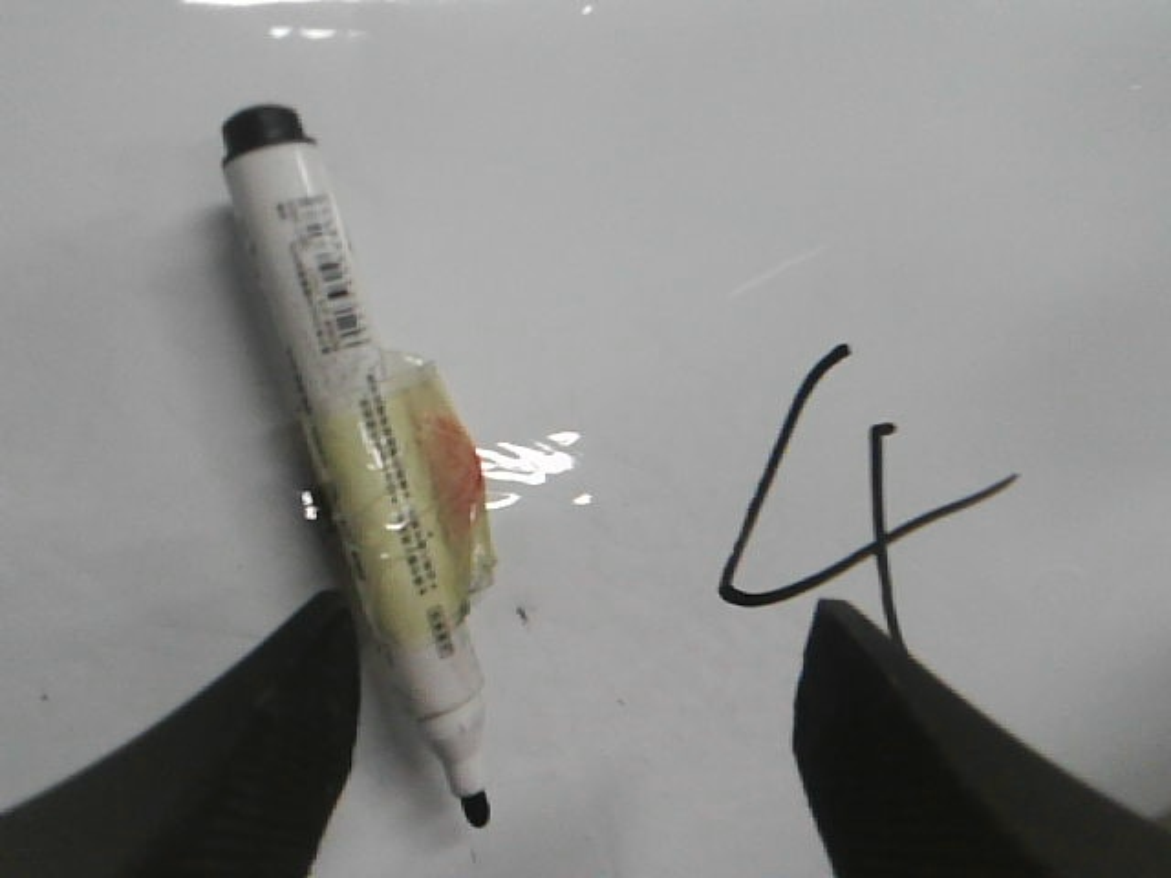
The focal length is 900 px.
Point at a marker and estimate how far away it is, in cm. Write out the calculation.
Pixel: (376, 476)
Opposite edges: (316, 484), (467, 432)
Size in the image = √((467 − 316)² + (484 − 432)²) = 160 px
Real size ≈ 2.9 cm
Depth = focal length × real size ÷ size in the image = 900 × 2.9 ÷ 160 = 16.3 cm
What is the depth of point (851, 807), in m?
0.10
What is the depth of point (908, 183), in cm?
20.7
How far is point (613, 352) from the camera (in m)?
0.18
